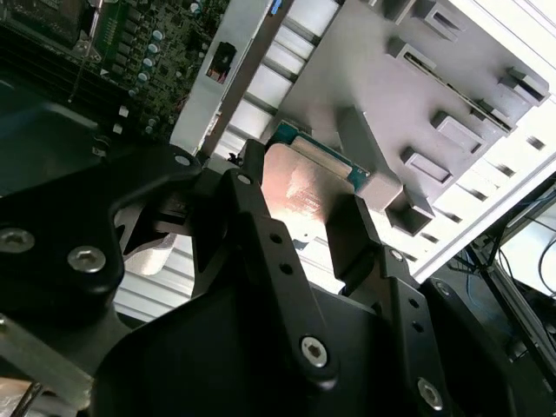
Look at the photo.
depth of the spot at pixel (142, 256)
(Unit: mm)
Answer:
251 millimeters
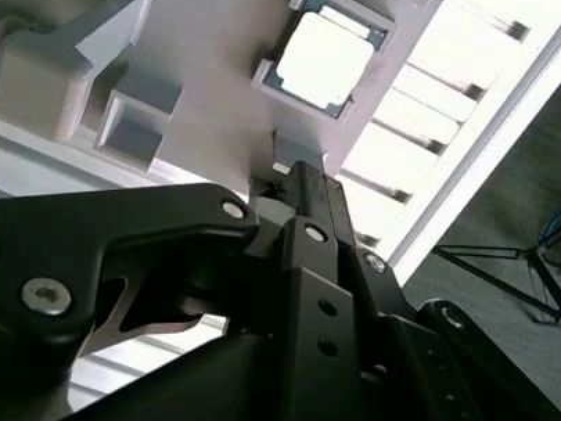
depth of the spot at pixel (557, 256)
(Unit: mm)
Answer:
1351 millimeters
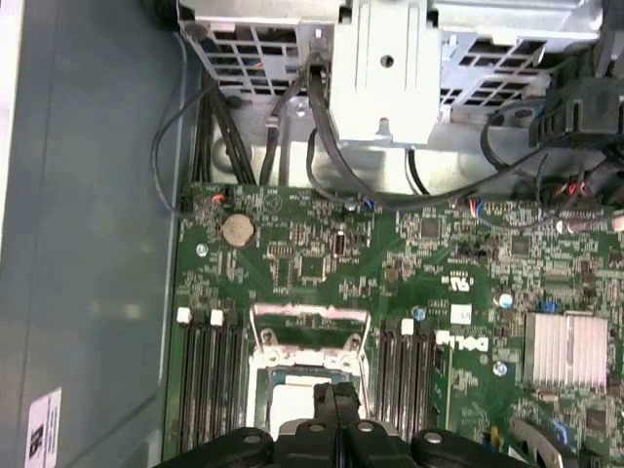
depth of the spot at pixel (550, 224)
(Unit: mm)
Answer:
246 millimeters
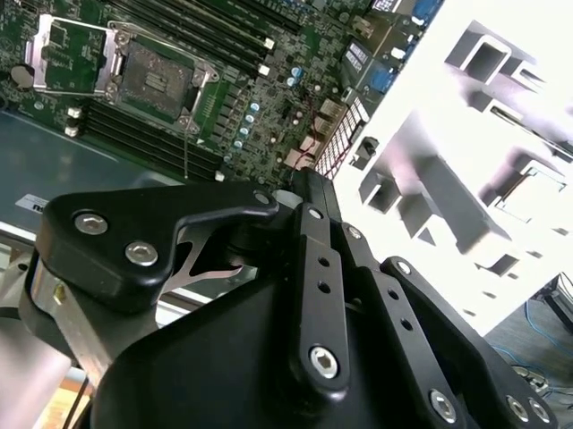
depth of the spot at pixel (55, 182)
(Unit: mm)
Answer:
298 millimeters
